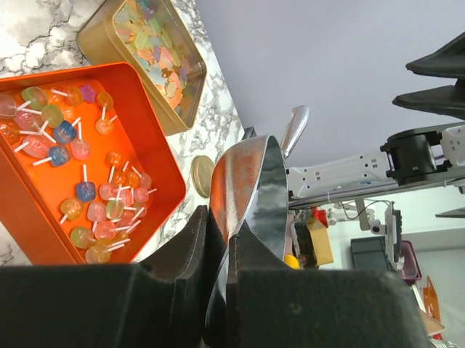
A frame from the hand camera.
[INFO] gripper tip distance to the metal scoop seen at (251, 185): 34 mm
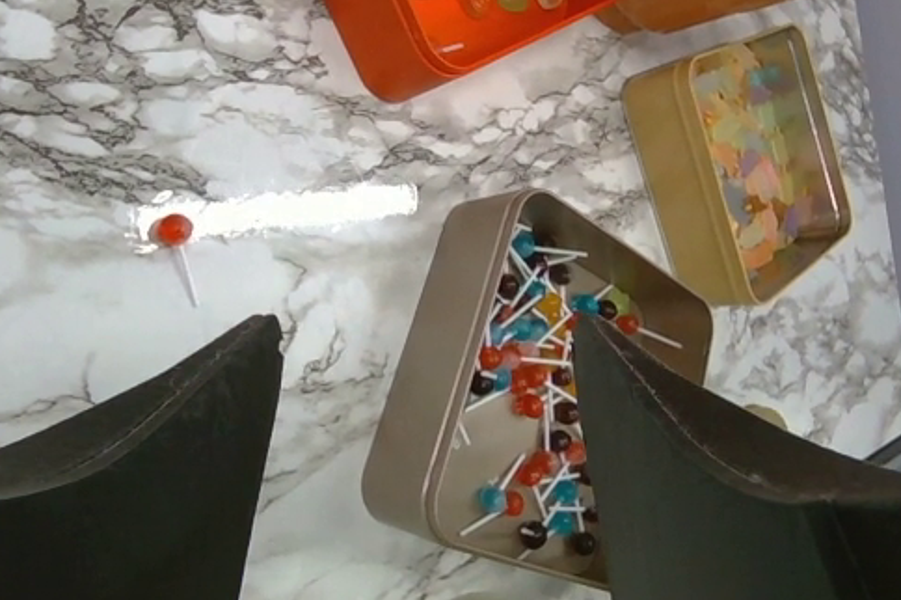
[INFO] gripper tip distance to the triangular tin seen at (434, 399): 208 mm
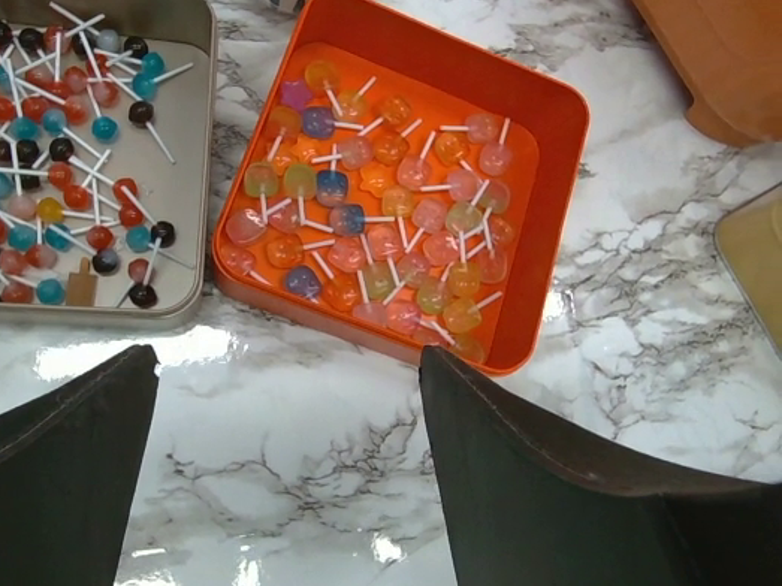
[INFO] gripper tip distance to the candies seen at (20, 133): 266 mm
